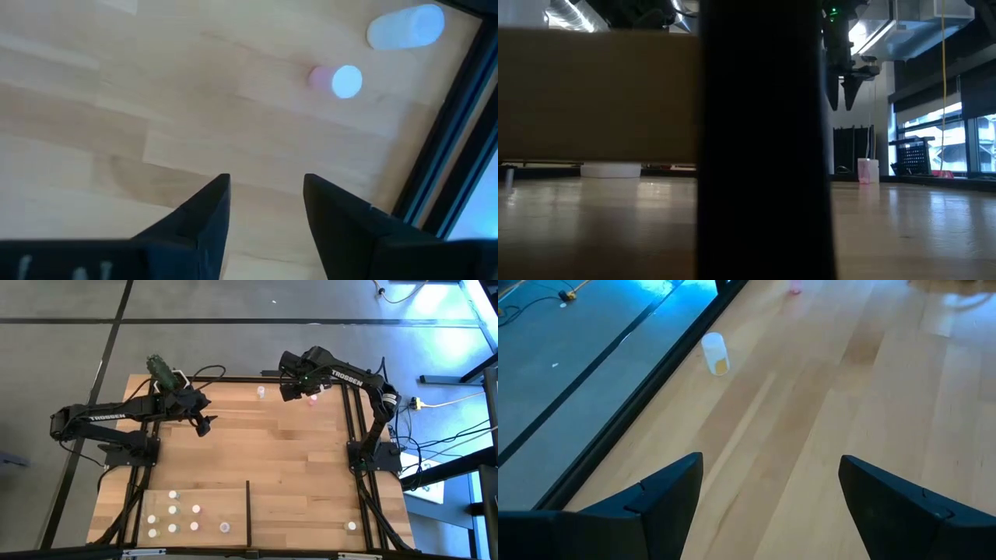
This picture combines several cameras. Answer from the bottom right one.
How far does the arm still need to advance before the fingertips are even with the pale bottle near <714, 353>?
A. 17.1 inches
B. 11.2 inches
B

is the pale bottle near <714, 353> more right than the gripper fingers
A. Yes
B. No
B

